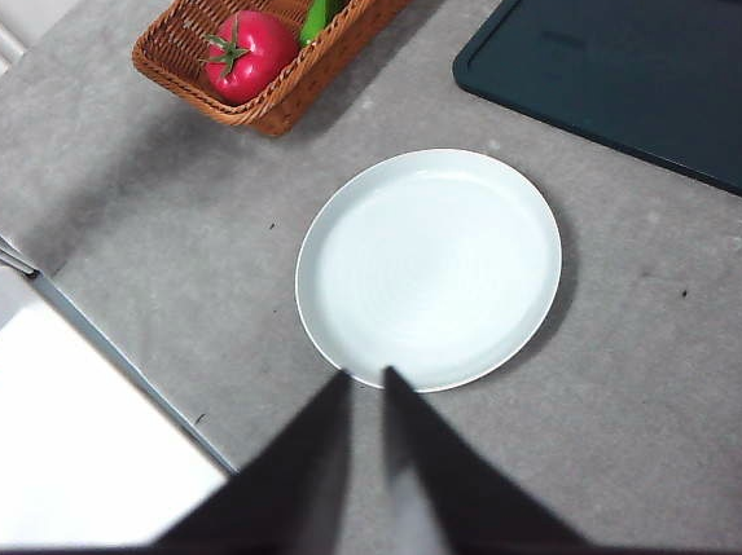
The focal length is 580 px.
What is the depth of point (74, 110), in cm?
63.8
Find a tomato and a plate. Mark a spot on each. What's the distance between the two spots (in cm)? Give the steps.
Tomato: at (249, 54), depth: about 48.5 cm
Plate: at (429, 268), depth: about 40.8 cm
Offset across the image: about 22.4 cm
Depth offset = 48.5 - 40.8 = 7.7 cm
Total distance = sqrt(offset across the image^2 + depth offset^2) = sqrt(22.4^2 + 7.7^2) = 23.7 cm
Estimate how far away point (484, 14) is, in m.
0.511
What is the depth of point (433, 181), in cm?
44.0
